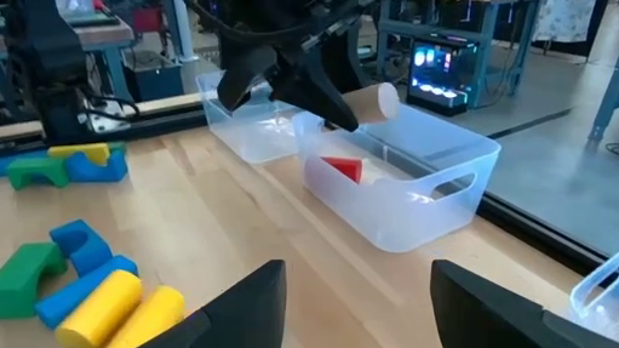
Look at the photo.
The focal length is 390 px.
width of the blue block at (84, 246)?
Side to side, the width of the blue block at (84, 246) is about 3.5 cm.

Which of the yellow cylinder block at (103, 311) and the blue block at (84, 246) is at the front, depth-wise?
In this photo, of the yellow cylinder block at (103, 311) and the blue block at (84, 246), the one closer to the camera is the yellow cylinder block.

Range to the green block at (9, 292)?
From the look of it, the green block at (9, 292) is 29.8 cm from the camera.

